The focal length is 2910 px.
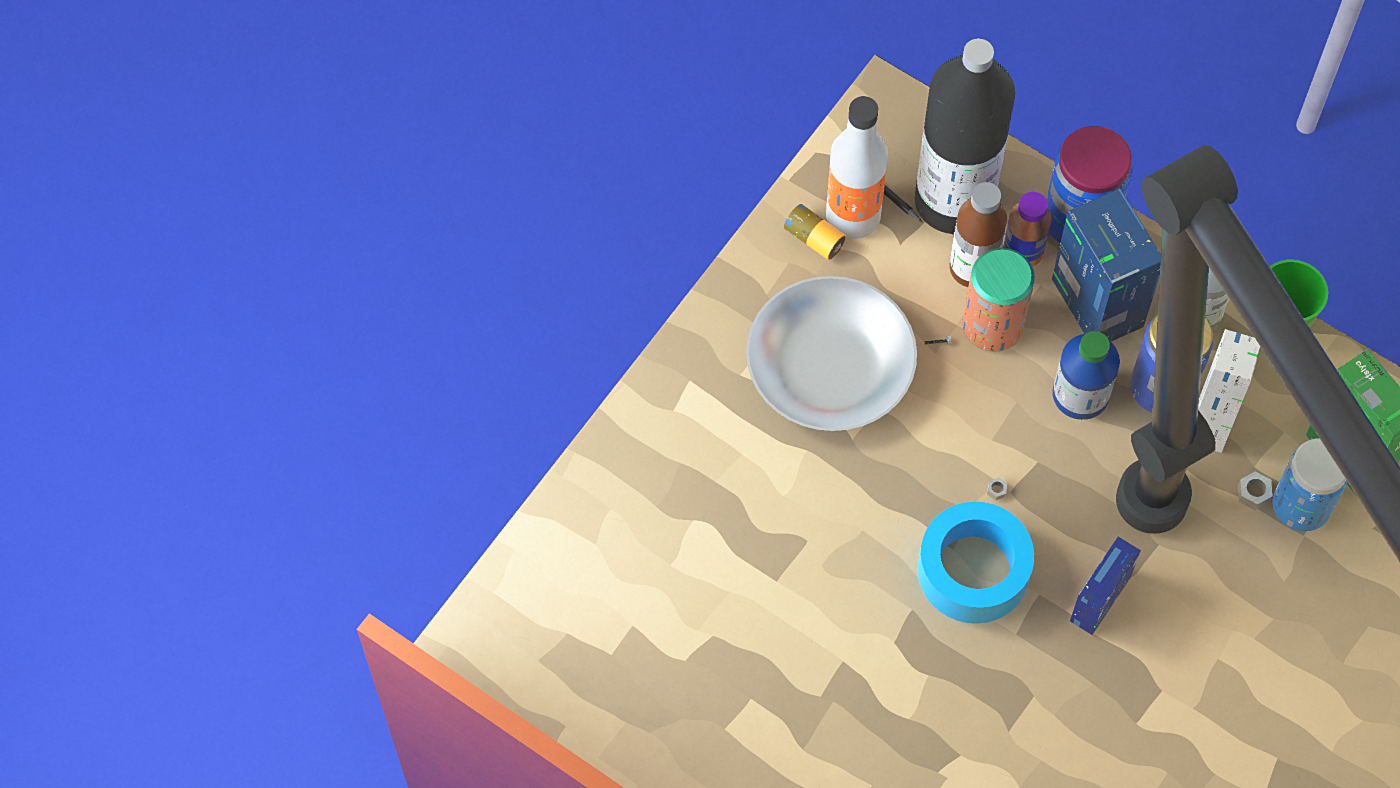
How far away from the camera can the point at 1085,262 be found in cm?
302.3

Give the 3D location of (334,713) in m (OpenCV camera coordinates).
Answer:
(-0.488, 0.426, 3.886)

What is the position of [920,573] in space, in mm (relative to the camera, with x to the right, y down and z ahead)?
(226, 184, 2987)

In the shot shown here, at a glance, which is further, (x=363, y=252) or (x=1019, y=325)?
(x=363, y=252)

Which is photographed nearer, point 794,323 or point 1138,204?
point 794,323

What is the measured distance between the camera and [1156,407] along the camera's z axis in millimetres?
2833

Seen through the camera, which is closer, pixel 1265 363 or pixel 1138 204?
pixel 1265 363

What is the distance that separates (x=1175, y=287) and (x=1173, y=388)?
0.165 metres

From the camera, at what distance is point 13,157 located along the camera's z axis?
13.894 feet

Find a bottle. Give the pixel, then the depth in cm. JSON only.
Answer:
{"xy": [963, 133], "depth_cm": 297.3}

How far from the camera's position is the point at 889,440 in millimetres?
3073

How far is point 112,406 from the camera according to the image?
13.358 ft

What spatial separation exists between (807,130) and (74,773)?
1384 mm

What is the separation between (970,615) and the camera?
2.968 m

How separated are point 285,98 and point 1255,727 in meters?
1.933

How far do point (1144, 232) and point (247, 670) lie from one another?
4.935ft

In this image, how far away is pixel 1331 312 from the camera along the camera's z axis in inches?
162.50

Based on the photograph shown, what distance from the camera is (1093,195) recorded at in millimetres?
3052
